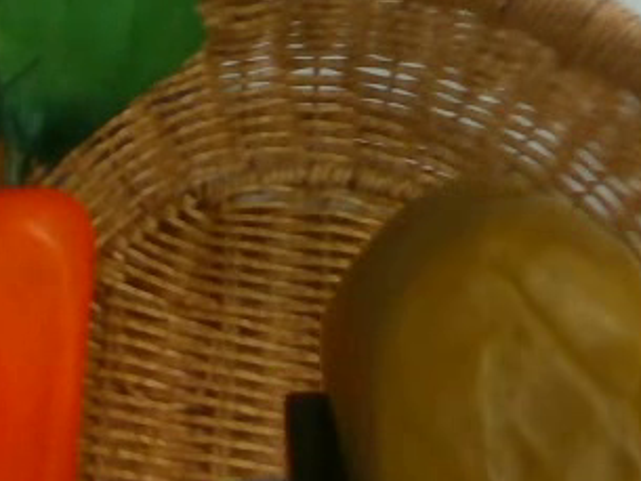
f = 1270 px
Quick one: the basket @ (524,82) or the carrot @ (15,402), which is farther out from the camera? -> Of the carrot @ (15,402) and the basket @ (524,82), the more remote from the camera is the basket.
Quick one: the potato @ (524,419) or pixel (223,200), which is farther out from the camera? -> Of pixel (223,200) and the potato @ (524,419), the more remote from the camera is pixel (223,200).
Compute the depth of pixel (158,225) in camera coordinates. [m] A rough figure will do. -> From the lens, pixel (158,225) is about 0.38 m away.
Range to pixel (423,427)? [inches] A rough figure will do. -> Relative to the camera, pixel (423,427) sits at a depth of 5 in.
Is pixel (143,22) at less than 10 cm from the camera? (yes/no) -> no
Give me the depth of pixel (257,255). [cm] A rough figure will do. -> From where the picture was taken, pixel (257,255) is about 39 cm away.
